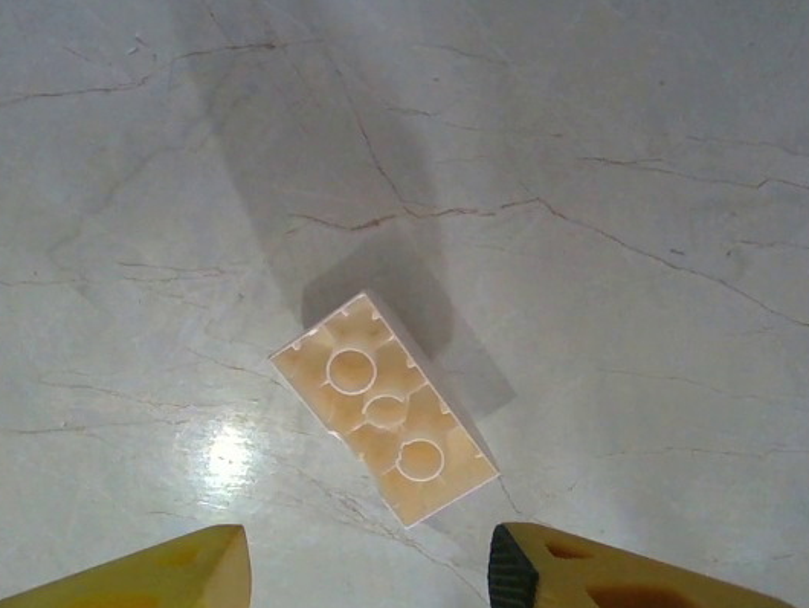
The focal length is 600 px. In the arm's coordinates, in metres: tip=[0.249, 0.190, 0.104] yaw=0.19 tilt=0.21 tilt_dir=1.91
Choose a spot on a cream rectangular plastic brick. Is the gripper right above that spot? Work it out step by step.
Cream rectangular plastic brick: pixel (385, 410)
Going straight down, the gripper lands at: (377, 395)
Error right in the image ≈ 0.002 m
Error up in the image ≈ -0.004 m
Image right, in the arm's axes = (cos(yaw), sin(yaw)) = (cos(0.19), sin(0.19)) = (0.982, 0.189)
Image up, in the arm's axes = (-sin(yaw), cos(yaw)) = (-0.189, 0.982)
Move = error right × image right + error up × image up = 0.002 × (0.982, 0.189) + (-0.004) × (-0.189, 0.982) = (0.003, -0.004) m
New position = tip + move = (0.249, 0.190) + (0.003, -0.004) = (0.252, 0.186) m
Length of the move = √(0.003² + (-0.004)²) = 0.005 m
Lined up (within 0.02 m)? 0.005 < 0.02, so yes
